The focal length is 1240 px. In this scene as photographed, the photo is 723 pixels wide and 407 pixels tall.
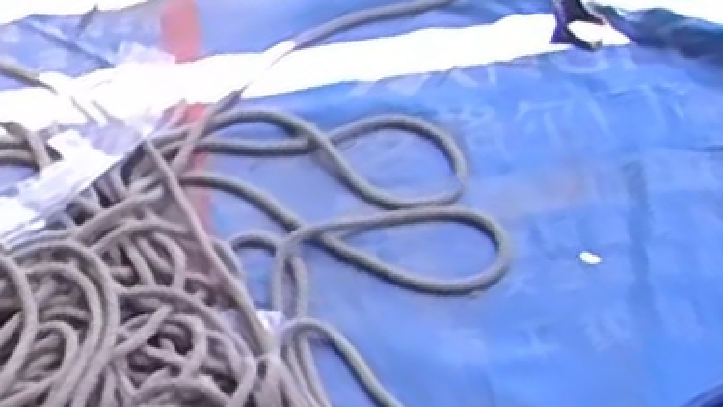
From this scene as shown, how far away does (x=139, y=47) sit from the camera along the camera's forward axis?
1.50 meters

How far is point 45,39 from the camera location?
1.58 metres

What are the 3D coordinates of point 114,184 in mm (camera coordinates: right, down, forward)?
(-263, -20, 1365)

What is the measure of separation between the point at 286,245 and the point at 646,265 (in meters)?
0.38

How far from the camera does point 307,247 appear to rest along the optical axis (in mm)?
1302

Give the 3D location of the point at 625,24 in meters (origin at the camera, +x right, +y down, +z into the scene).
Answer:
(0.312, -0.212, 1.451)

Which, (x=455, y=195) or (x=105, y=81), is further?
(x=105, y=81)

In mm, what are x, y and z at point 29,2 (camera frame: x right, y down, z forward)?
(-418, -254, 1632)

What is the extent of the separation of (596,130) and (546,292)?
23.5 centimetres

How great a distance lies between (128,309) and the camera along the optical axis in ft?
4.04

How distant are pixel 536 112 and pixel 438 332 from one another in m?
0.33

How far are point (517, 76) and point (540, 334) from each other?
37.8 cm

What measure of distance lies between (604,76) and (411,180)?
27.3 centimetres

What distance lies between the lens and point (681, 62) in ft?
4.61

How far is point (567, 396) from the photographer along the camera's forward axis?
1136 mm

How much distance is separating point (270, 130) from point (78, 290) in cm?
29.5

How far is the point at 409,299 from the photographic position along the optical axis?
1255 millimetres

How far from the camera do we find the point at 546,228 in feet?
4.25

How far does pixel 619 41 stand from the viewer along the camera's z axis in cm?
145.5
